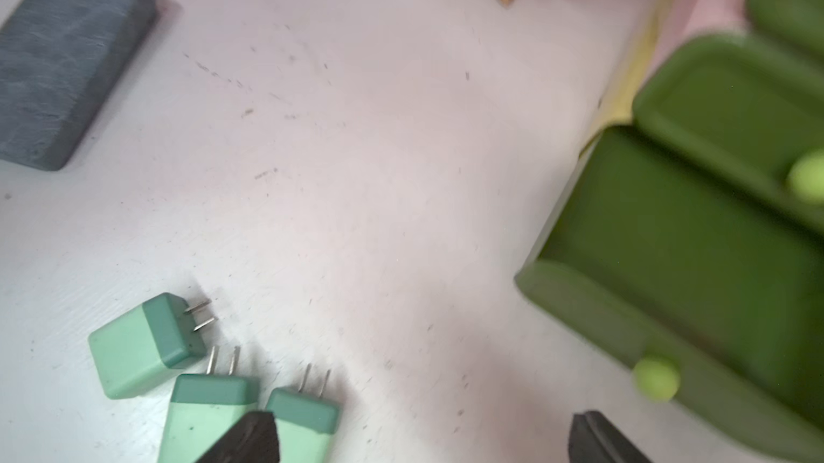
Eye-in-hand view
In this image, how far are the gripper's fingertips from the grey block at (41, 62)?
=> ~14.6 inches
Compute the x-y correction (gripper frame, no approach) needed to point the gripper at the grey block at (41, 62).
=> left: 11.4 inches and up: 2.8 inches
